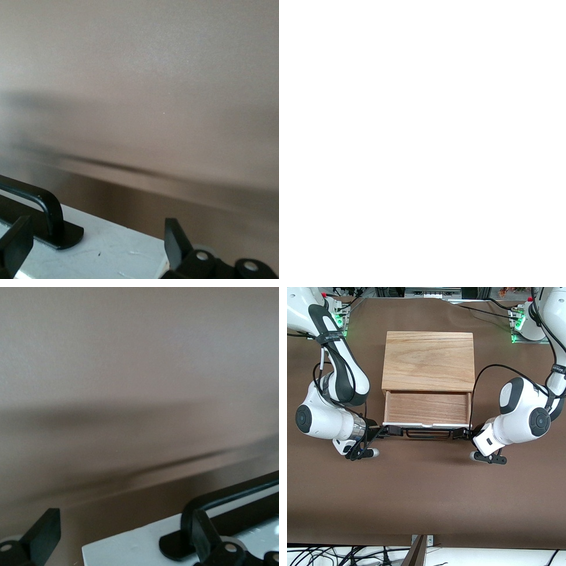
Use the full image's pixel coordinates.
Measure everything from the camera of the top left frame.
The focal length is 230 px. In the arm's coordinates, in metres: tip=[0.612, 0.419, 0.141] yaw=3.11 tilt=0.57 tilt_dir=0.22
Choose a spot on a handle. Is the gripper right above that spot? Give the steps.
Handle: pixel (10, 190)
Spot straight below the gripper: (165, 163)
Gap right in the picture ≈ -0.082 m
Gap up in the picture ≈ 0.011 m, after correcting for the viewing angle (in raw pixels, the point is below the landing spot)
Picture right, in the arm's axes = (cos(yaw), sin(yaw)) = (cos(3.11), sin(3.11)) = (-1.000, 0.032)
Picture up, in the arm's axes = (-sin(yaw), cos(yaw)) = (-0.032, -1.000)
Move = gap right · picture right + gap up · picture up = -0.082 · (-1.000, 0.032) + 0.011 · (-0.032, -1.000) = (0.082, -0.014) m
New position = tip + move = (0.612, 0.419) + (0.082, -0.014) = (0.694, 0.405) m
Distance to move = √(0.082² + (-0.014)²) = 0.083 m
Lined up (within 0.02 m)? 0.083 ≥ 0.02, so no
